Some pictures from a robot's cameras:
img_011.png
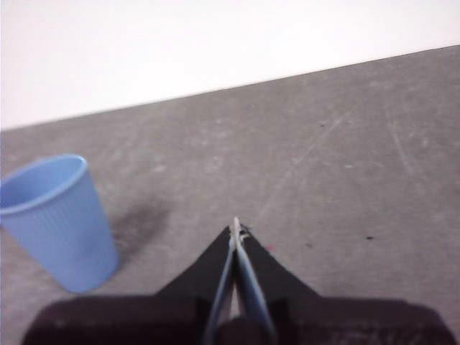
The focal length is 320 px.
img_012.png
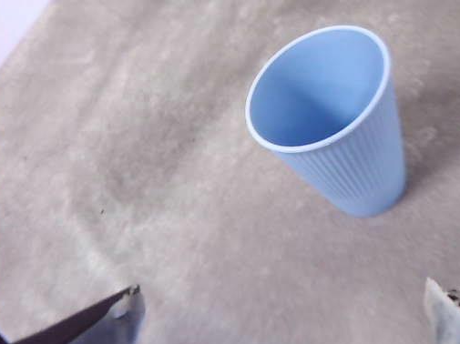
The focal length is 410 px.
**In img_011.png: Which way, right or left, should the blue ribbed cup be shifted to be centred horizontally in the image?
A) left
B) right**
B

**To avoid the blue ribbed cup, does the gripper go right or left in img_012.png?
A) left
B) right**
A

